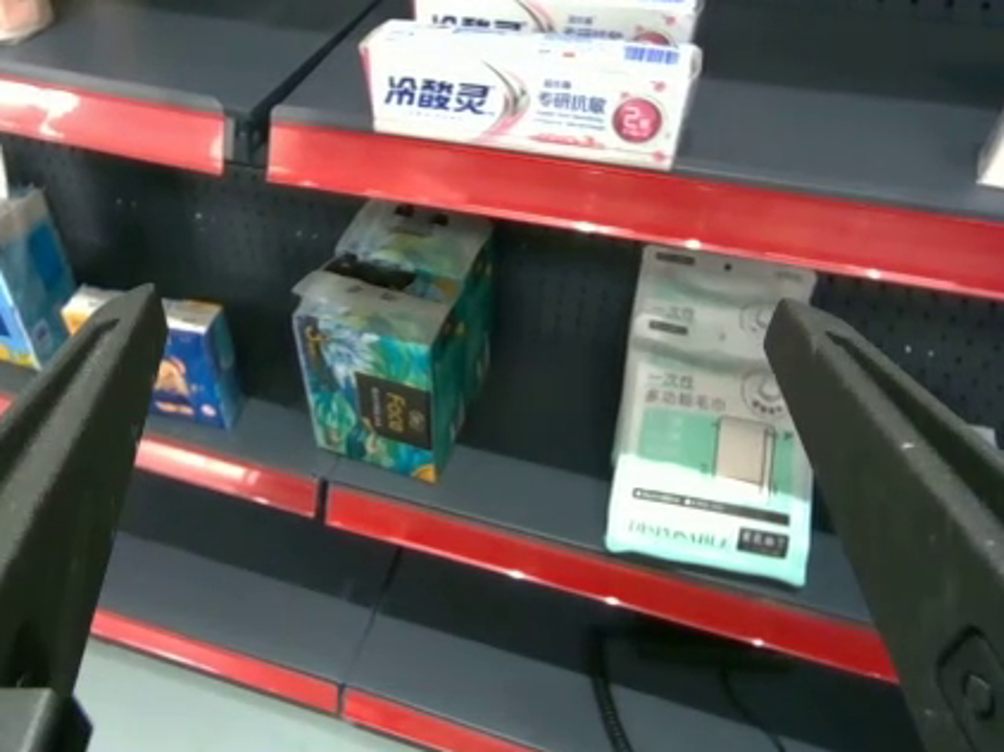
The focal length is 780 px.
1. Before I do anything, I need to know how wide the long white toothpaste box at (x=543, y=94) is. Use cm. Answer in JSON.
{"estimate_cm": 6.6}
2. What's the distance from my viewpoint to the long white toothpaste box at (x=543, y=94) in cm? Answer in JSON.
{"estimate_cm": 45.4}
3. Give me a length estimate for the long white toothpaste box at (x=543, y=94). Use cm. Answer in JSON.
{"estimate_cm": 18.9}
